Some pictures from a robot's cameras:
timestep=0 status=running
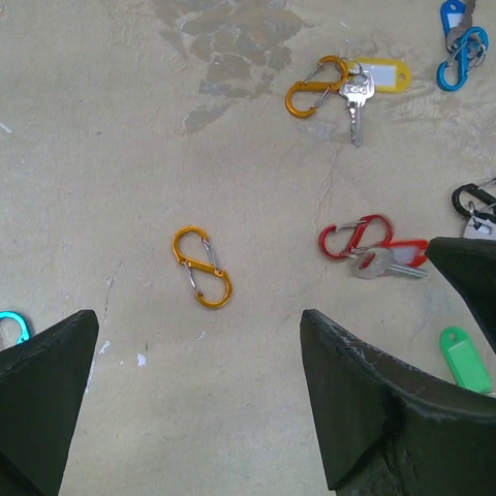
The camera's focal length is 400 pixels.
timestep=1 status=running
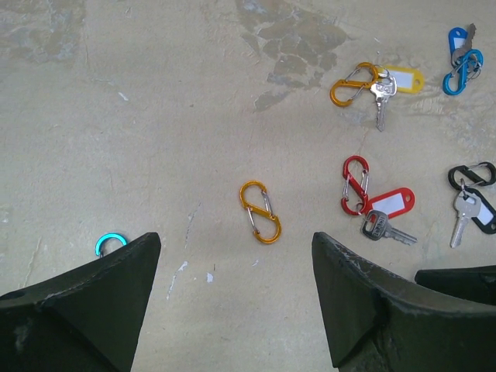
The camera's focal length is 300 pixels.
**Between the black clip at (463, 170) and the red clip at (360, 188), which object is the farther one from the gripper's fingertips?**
The black clip

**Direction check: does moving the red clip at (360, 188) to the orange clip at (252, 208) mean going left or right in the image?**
Left

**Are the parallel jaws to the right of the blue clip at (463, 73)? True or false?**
False

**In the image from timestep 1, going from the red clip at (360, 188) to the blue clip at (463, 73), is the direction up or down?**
Up

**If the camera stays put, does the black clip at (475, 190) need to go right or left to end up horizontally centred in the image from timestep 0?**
Left

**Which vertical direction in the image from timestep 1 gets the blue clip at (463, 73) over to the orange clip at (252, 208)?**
Down

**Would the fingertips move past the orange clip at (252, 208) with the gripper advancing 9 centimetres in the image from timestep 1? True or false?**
True

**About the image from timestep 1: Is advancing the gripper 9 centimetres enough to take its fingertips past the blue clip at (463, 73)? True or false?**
False

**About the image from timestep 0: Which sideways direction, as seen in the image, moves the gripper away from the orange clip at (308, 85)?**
Left

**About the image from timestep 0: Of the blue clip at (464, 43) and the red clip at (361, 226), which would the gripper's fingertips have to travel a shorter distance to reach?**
The red clip

